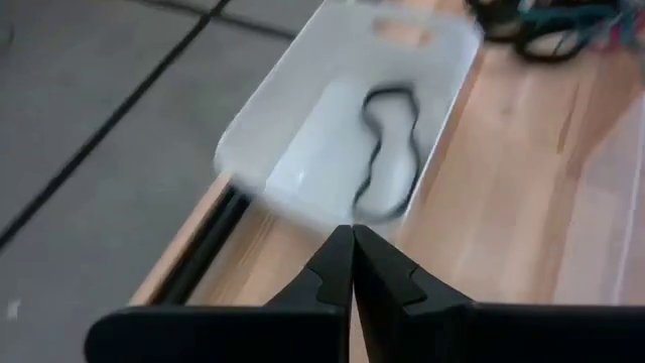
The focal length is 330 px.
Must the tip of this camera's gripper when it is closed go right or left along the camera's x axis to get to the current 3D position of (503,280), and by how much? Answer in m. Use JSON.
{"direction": "right", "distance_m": 0.123}

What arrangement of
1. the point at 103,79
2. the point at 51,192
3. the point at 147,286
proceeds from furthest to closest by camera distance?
the point at 103,79 > the point at 51,192 > the point at 147,286

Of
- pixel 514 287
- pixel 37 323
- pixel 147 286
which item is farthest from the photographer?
pixel 37 323

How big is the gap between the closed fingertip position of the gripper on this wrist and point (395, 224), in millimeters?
160

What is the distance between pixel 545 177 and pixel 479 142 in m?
0.061

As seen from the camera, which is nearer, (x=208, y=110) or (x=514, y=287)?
(x=514, y=287)

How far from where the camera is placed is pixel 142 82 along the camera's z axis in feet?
5.501

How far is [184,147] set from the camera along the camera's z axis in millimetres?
1448

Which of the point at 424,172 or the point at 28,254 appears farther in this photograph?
the point at 28,254

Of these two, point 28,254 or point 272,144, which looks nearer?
point 272,144

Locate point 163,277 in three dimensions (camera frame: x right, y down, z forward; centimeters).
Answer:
(-13.0, 7.5, 26.2)

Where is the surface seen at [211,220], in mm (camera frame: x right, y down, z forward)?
(-98, 31, 282)

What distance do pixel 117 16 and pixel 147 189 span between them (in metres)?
1.304

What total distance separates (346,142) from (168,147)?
1.364 m

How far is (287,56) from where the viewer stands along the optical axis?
26.3cm

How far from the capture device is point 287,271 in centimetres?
26.5

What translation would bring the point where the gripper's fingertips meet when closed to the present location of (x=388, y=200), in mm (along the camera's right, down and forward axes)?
(44, -6, 167)

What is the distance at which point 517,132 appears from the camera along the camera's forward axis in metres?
0.297

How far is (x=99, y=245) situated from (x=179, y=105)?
71.4 centimetres

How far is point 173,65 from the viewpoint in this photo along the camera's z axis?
5.581 ft

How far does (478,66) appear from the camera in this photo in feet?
1.108

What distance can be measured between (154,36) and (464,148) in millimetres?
2047

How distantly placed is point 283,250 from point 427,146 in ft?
0.519

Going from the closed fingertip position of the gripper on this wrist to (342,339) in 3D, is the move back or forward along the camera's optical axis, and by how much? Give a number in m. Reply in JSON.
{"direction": "back", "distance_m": 0.073}

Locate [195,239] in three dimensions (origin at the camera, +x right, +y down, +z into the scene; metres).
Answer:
(-0.109, 0.046, 0.274)

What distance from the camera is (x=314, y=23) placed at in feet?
0.924

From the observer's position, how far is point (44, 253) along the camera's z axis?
130.5 cm
